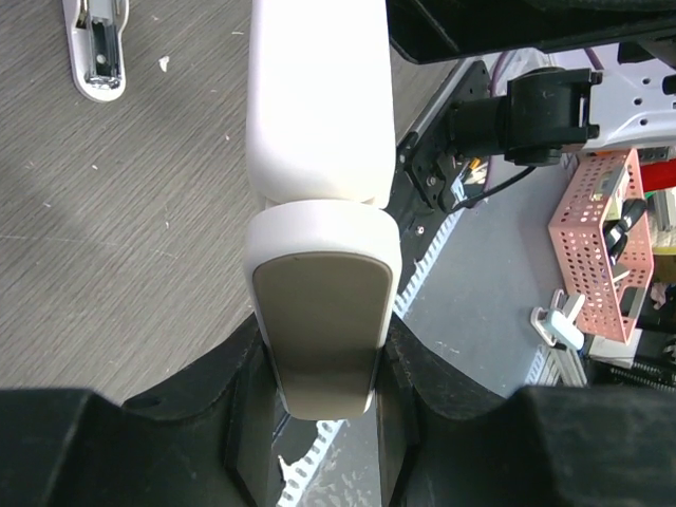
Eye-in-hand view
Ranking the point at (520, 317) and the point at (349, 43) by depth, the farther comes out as the point at (520, 317).
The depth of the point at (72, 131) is 10.2 inches.
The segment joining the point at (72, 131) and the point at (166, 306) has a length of 4.8 inches.
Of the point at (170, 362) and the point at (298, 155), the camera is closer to the point at (298, 155).
